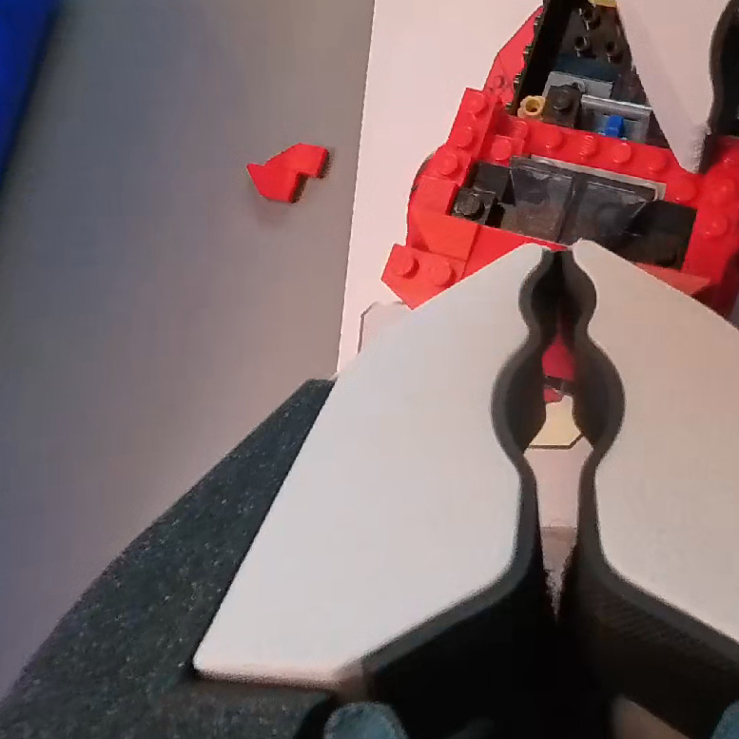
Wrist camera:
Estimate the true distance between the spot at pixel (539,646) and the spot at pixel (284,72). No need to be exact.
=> 16 centimetres
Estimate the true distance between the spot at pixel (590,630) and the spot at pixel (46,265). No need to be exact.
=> 19 centimetres
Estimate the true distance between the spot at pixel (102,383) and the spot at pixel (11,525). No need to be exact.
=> 4 centimetres
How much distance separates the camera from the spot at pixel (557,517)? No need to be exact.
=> 16 centimetres
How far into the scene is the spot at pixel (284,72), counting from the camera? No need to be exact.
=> 21 centimetres
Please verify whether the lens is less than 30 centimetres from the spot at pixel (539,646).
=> Yes
